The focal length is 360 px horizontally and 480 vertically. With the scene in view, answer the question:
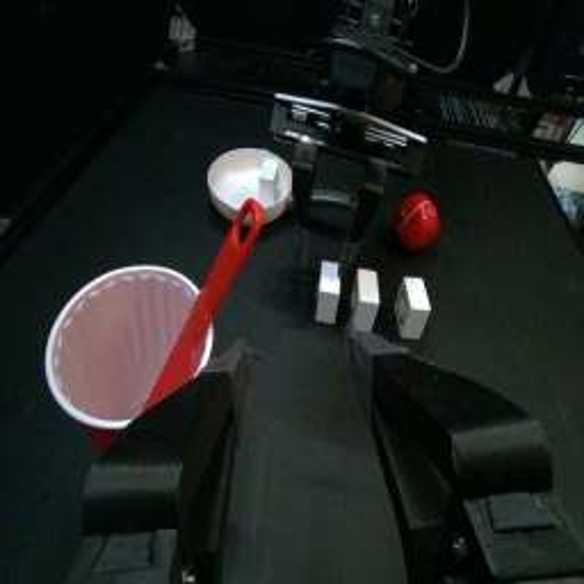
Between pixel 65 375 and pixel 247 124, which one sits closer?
pixel 65 375

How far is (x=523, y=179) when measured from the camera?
0.61 m

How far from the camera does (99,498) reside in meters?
0.07

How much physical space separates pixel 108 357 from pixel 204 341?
0.281 feet

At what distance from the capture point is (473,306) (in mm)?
429

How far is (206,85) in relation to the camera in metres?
0.69

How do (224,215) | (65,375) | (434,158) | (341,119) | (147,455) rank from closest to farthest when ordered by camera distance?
(147,455), (65,375), (341,119), (224,215), (434,158)

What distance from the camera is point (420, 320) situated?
0.38m

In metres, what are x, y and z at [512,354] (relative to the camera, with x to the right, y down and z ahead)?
(0.241, 0.050, 0.391)

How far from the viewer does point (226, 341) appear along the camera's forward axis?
1.221 feet

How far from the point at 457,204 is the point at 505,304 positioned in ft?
0.53

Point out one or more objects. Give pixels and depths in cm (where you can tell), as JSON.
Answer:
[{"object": "white bowl", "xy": [245, 179], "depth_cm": 52.7}, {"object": "red spoon", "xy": [217, 263]}]

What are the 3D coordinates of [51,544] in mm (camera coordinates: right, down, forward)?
(-177, 137, 259)

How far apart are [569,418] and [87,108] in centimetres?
73.0

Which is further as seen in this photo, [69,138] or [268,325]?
[69,138]

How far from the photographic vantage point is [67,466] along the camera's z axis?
0.952ft

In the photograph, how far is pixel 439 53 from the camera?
0.82 m

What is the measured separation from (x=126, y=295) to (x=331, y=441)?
0.19 metres
